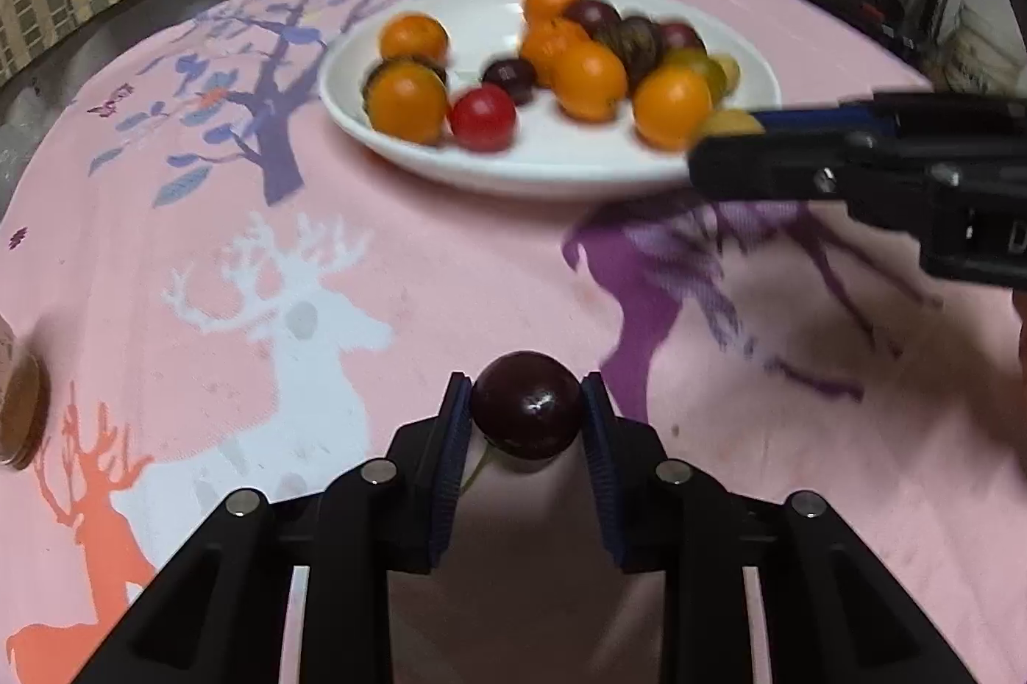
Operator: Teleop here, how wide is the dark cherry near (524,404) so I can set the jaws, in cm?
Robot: roughly 2.9 centimeters
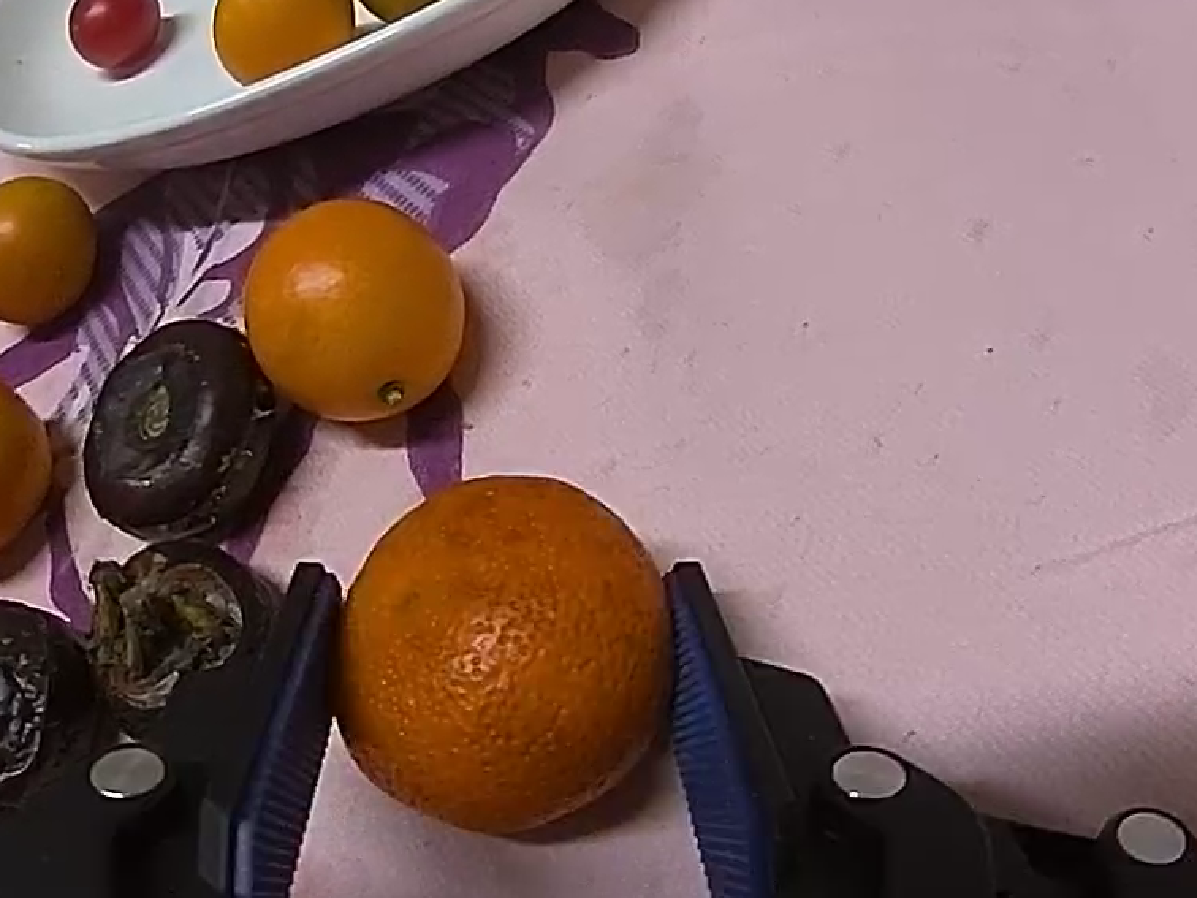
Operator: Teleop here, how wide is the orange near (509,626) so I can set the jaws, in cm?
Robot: roughly 3.8 centimeters
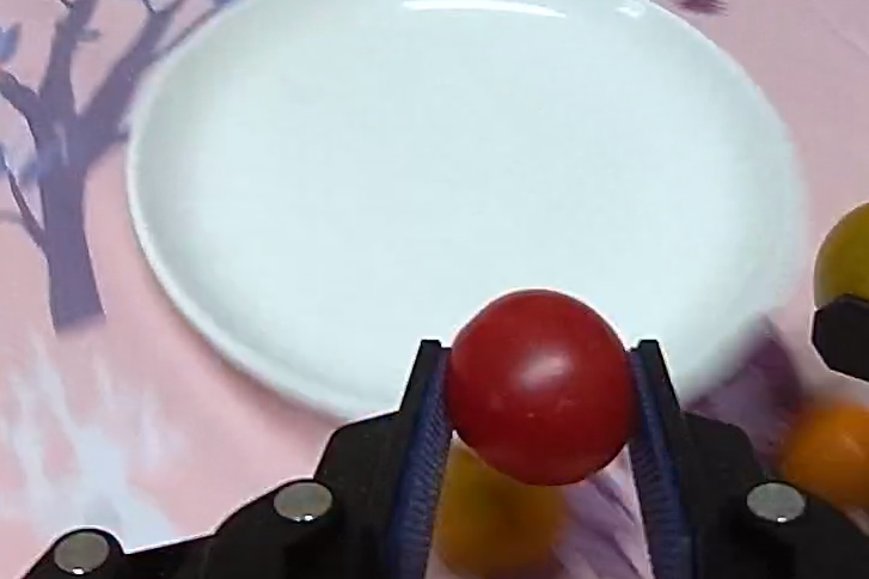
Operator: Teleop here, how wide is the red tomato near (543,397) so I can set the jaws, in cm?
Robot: roughly 3.3 centimeters
